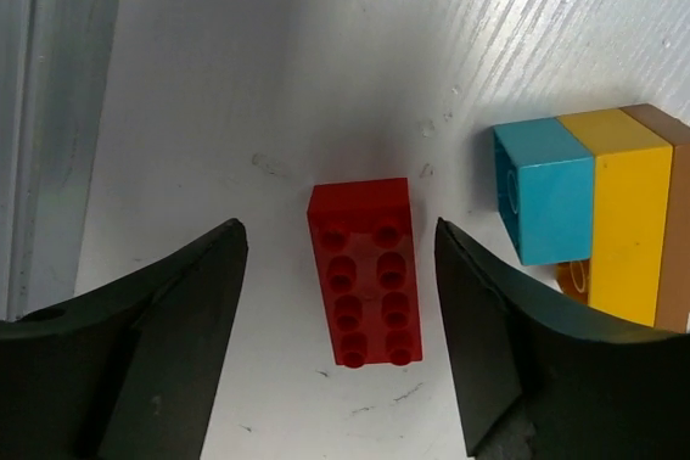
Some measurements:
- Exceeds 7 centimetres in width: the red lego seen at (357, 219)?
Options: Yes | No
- No
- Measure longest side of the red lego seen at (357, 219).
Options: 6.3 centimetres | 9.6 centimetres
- 6.3 centimetres
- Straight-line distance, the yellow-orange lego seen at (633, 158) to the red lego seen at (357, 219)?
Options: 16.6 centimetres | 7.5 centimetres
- 7.5 centimetres
